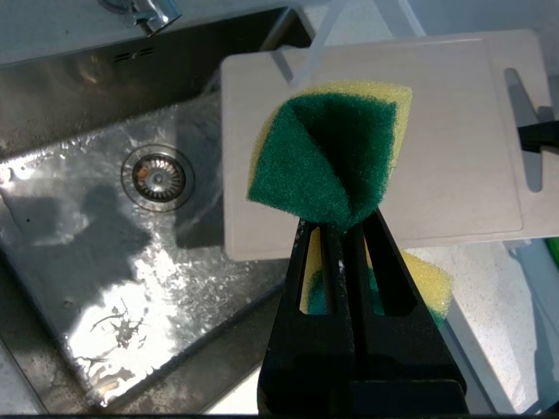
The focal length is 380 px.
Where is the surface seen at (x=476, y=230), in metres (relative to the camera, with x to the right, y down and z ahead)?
(0.207, 0.022, 0.383)

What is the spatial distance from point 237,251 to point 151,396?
11.39 inches

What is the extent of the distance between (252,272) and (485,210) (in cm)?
40.9

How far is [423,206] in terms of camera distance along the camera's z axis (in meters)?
0.389

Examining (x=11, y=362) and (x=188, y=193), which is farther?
(x=188, y=193)

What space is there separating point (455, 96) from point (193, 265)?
465mm

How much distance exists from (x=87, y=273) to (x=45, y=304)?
64 mm

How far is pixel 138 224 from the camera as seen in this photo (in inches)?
24.76

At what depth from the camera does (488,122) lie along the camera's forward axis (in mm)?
405

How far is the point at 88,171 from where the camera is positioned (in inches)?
24.47

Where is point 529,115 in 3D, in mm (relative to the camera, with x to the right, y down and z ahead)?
(278, -105, 402)

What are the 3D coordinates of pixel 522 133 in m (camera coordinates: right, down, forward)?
(0.265, -0.083, 0.395)

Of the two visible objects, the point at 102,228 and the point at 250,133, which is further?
the point at 102,228

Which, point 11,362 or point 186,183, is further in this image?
point 186,183

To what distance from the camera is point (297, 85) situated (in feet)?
1.433

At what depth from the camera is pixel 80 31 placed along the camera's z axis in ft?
1.459

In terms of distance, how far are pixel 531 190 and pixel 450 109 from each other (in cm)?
12.3

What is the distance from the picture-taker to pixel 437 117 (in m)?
0.409

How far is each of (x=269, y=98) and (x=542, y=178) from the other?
31.2 cm

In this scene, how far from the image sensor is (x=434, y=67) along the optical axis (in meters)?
0.420

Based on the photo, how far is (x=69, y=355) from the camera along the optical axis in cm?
53.6
